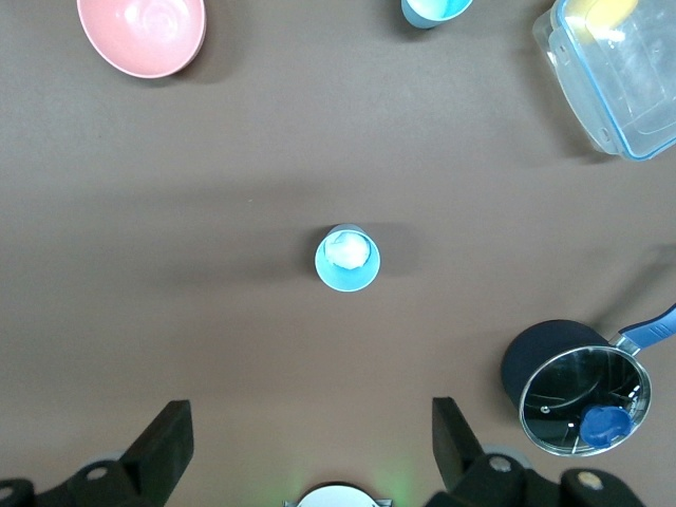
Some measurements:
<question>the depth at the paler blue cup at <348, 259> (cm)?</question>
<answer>I'd estimate 55cm.</answer>
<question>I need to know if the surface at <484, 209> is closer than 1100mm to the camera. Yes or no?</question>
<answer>yes</answer>
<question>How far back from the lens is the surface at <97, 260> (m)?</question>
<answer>I'd say 0.58m.</answer>
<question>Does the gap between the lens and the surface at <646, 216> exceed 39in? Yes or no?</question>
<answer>no</answer>
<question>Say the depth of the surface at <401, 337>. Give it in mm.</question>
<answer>Roughly 609mm from the viewpoint.</answer>
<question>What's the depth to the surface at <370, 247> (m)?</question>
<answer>Close to 0.54m.</answer>
